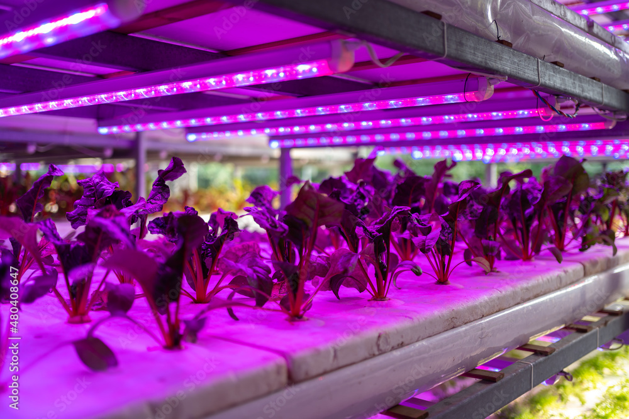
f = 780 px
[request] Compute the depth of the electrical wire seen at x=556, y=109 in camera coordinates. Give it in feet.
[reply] 5.0 ft
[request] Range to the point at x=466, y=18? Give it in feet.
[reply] 4.1 ft
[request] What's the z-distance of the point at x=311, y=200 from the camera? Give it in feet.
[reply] 3.9 ft
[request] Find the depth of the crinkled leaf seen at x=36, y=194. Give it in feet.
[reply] 4.6 ft
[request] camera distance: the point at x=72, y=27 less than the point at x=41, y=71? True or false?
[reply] true
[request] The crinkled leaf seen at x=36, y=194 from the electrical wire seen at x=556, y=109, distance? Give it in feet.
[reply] 3.3 ft
